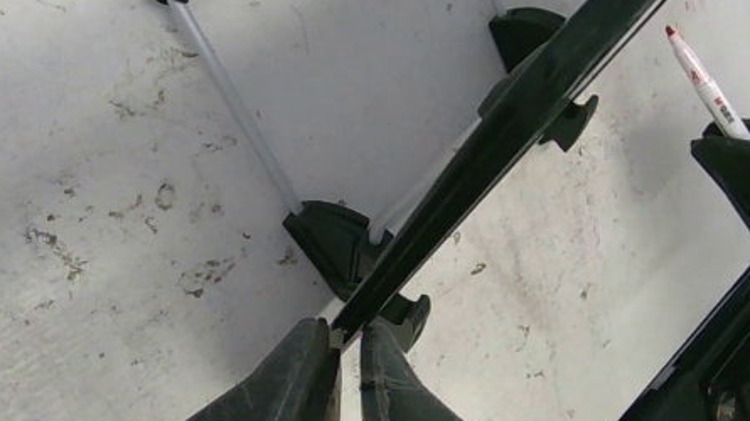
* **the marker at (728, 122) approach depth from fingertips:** 20.1 cm
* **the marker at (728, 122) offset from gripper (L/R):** 18.2 cm right
